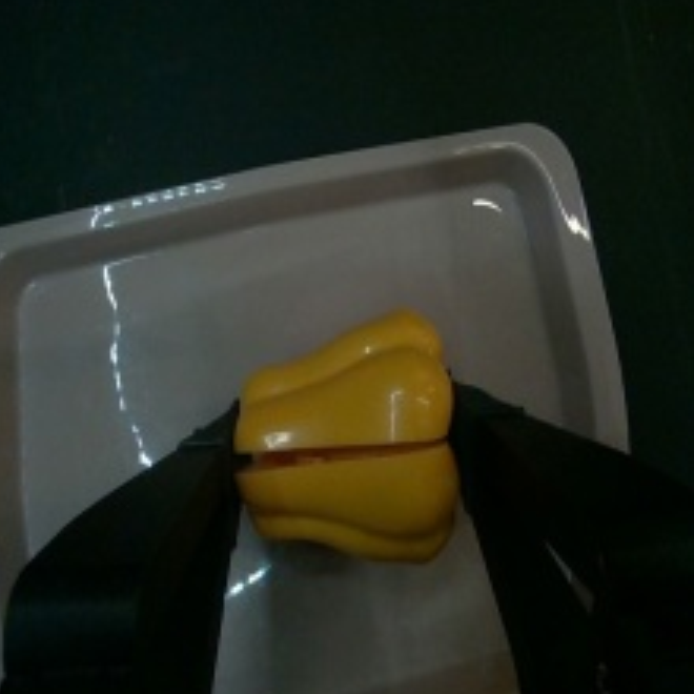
(1) Locate the plate with one point.
Solution: (121,342)
(2) From this vantage point, how far off is the spot at pixel (635,288)? Round it. Reply in plain English.
Solution: The z-distance from the camera to the spot at pixel (635,288) is 18 cm.
(3) In this picture, how far from the camera is the spot at pixel (77,298)? Round it. Reply in plain English.
Solution: The depth at the spot at pixel (77,298) is 17 cm.
